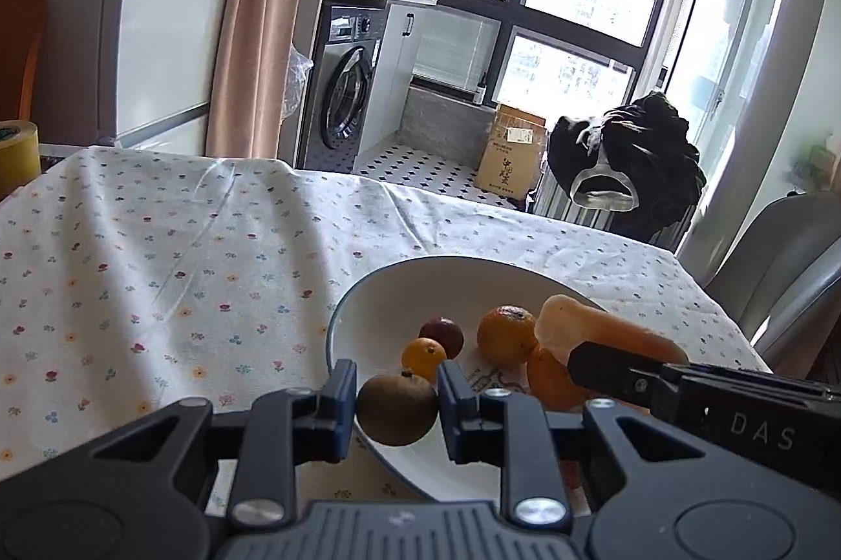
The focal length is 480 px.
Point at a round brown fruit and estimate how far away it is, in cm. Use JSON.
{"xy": [396, 414], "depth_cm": 12.5}
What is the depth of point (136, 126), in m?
0.862
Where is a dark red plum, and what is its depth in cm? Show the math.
Pixel: (441, 336)
Edge pixels: (426, 322), (461, 348)
Apparent size = sqrt((461 - 426)^2 + (348 - 322)^2) = 44 px
Real size: about 2.6 cm
Depth = focal length * real size / apparent size = 480 * 2.6 / 44 = 28.4 cm
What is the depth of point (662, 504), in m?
0.055
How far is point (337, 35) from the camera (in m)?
1.567
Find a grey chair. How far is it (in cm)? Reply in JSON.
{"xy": [793, 272], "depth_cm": 86.2}
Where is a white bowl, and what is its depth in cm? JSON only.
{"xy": [379, 278], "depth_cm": 28.8}
